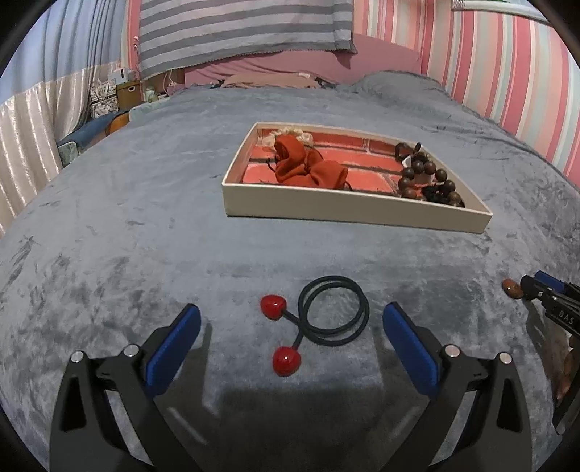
Question: Between the spot at column 451, row 249 and the spot at column 278, row 337, how far is it in millimeters? Just the number.
Answer: 199

Question: Give the 3D distance separating the spot at column 297, row 156 and the spot at column 260, row 407. Use millimeters. Just the number.
Answer: 215

Question: Need depth of the spot at column 451, row 249 from the camera. Use millimeters. Just the number.
Answer: 195

Question: How far from the camera would you say the spot at column 387, row 187 is in millimeters? Just the number.
Answer: 280

Question: What is the Euclidean distance between the spot at column 405, row 364 and the spot at column 324, row 195 in millimeters? Just the number.
Answer: 149

Question: Say the depth of the spot at column 260, row 407. Use millimeters. Just the number.
Answer: 94

